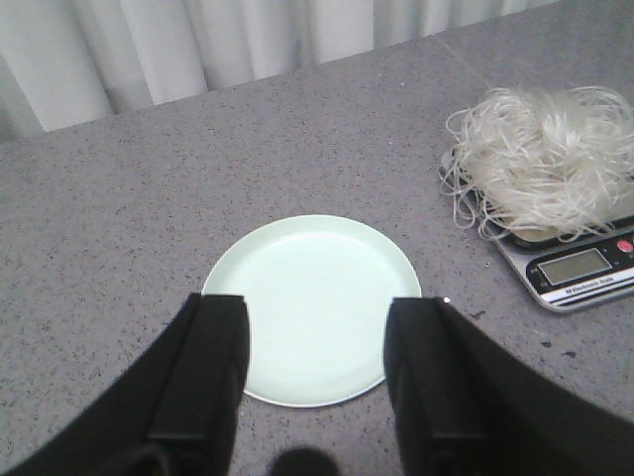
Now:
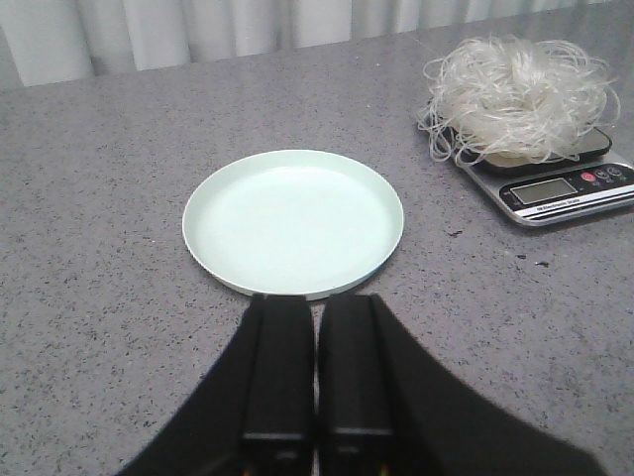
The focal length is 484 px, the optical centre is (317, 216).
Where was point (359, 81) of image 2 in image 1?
[380, 109]
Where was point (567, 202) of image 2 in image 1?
[599, 282]
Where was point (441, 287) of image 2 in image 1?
hidden
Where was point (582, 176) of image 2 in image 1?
[619, 245]
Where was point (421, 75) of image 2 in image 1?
[448, 97]
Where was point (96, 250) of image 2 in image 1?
[118, 339]
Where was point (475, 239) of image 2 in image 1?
[498, 321]
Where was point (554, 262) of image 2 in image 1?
[581, 351]
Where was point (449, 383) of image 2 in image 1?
on the gripper
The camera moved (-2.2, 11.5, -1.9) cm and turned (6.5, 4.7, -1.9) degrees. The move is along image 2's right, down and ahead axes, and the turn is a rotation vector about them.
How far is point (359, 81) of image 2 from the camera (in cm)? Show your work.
Same point in image 1: (380, 109)
Lens distortion: small
Corrected for the turn = (380, 109) rotated by (-6.5, -4.7, 1.9) degrees = (342, 167)
Shift in y = 167 - 81 = 86 px
Pixels from centre = 167 - 216 = -49 px
Depth = (focal length * move down - pixels from centre * move ahead) / shift = (484 * 11.5 - (-49) * (-1.9)) / 86 = (5566 - 93.1) / 86 = 5472.9 / 86 = 63.6 cm
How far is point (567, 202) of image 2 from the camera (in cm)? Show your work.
Same point in image 1: (599, 282)
Lens distortion: small
Corrected for the turn = (599, 282) rotated by (-6.5, -4.7, 1.9) degrees = (551, 344)
Shift in y = 344 - 202 = 142 px
Pixels from centre = 344 - 216 = 128 px
Depth = (focal length * move down - pixels from centre * move ahead) / shift = (484 * 11.5 - 128 * (-1.9)) / 142 = (5566 - (-243.2)) / 142 = 5809.2 / 142 = 40.9 cm
